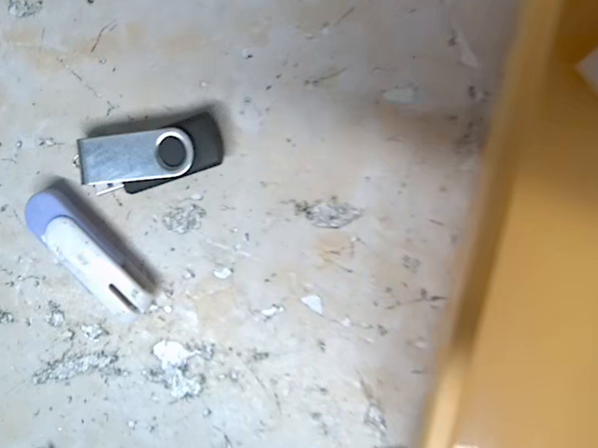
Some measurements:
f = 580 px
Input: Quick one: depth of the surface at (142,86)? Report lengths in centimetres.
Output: About 21.1 cm from the camera.
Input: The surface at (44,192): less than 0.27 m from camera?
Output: yep
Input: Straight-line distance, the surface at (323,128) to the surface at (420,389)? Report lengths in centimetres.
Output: ~9.3 cm
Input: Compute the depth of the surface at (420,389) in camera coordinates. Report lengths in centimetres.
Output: 22.4 cm, roughly.
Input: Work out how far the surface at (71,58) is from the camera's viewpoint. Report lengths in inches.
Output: I'd say 8.3 in.
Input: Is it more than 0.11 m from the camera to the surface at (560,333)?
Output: yep
